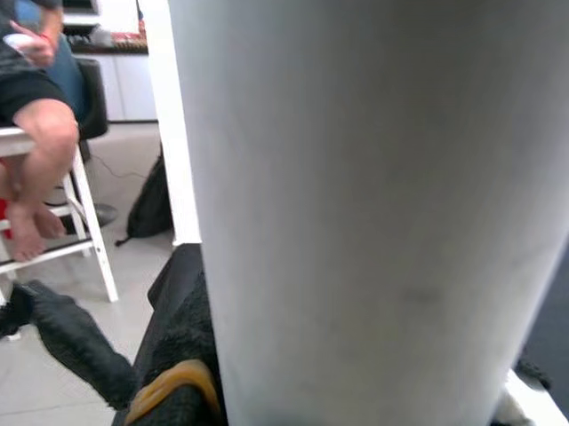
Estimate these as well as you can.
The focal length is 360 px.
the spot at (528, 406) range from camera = 6.3 centimetres
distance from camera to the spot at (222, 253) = 5.8 centimetres
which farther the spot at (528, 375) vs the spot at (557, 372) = the spot at (557, 372)
